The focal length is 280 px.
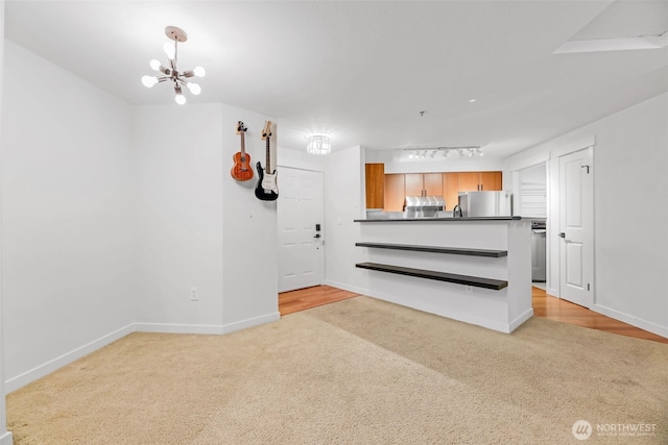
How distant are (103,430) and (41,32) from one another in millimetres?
2496

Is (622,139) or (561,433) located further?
(622,139)

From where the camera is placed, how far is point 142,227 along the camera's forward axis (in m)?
2.96

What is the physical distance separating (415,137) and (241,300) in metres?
3.29

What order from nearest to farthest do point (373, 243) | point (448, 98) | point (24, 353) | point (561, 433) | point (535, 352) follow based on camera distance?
point (561, 433), point (24, 353), point (535, 352), point (448, 98), point (373, 243)

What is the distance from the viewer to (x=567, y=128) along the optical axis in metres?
3.81

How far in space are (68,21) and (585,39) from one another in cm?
348

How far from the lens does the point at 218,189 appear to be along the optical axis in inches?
114

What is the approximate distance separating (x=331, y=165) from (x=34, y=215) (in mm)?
3730

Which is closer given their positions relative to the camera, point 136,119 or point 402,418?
point 402,418

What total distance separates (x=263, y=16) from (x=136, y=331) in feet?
10.4

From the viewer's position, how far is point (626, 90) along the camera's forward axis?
272cm

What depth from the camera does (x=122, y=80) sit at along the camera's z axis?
2.45 meters

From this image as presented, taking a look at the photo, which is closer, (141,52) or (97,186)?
(141,52)

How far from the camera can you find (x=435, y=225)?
3.54 m

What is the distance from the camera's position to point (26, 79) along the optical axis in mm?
2043

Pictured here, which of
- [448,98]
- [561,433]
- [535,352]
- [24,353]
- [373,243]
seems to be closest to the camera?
[561,433]

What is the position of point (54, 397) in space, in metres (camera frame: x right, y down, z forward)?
(-1.84, 1.15, 1.85)

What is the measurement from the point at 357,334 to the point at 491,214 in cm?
372

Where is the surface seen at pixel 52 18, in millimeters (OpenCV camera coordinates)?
(-1700, -1236, 1701)

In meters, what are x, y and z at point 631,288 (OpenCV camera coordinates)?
(3.26, 0.72, 3.08)

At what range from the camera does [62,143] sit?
228 cm

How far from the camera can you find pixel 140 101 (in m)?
2.86
